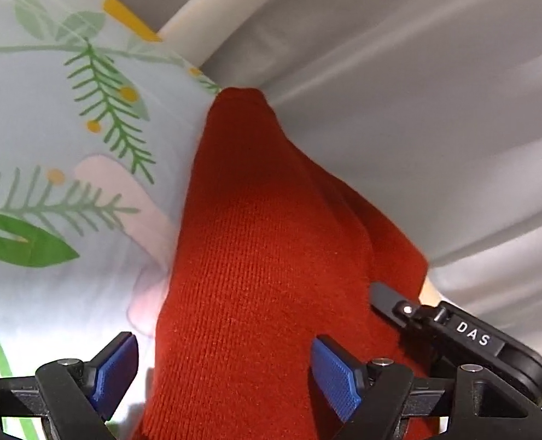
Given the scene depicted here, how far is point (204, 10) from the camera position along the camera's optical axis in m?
0.309

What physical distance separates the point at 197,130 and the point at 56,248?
149 mm

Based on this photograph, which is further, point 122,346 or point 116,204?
point 116,204

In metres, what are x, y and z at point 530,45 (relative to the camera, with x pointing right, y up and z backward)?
(0.257, 0.171, -0.313)

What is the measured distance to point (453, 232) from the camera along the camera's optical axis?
51.7 centimetres

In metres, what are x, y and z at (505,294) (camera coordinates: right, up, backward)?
(0.381, -0.113, -0.576)

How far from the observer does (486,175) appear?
1.450 feet

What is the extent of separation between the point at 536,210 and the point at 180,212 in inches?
18.16

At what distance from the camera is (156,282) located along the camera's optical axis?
8.06 inches

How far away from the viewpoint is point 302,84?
395 millimetres

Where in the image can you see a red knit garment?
(249, 254)

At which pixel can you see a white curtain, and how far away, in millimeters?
[468, 74], 356 millimeters

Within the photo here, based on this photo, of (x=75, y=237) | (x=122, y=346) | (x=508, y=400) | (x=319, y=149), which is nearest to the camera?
(x=508, y=400)

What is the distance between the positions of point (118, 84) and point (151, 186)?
0.082m

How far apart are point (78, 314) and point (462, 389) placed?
0.153 meters

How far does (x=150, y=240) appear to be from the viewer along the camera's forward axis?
21.4 cm

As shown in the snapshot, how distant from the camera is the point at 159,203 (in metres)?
0.232

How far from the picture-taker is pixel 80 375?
93 millimetres
